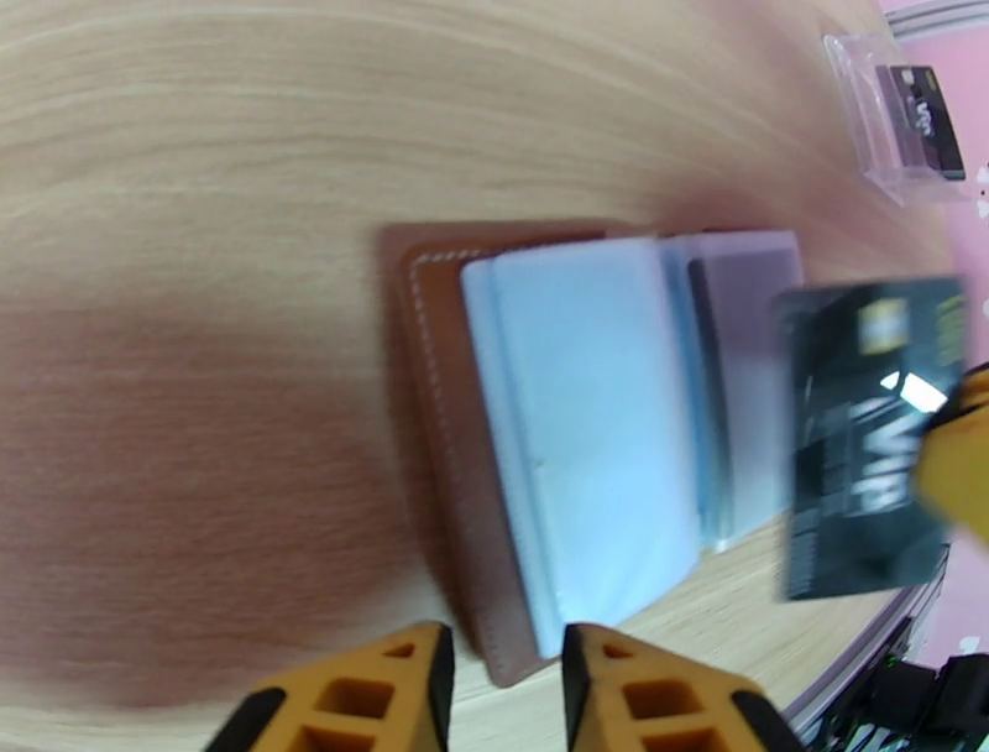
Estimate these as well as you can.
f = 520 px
* **the credit card at pixel (865, 445) L/R:** Right.
* **measured fingertip distance to the card holder at pixel (432, 408):** 4.9 cm.
* **the credit card at pixel (865, 445) depth from viewpoint:** 10.0 cm.
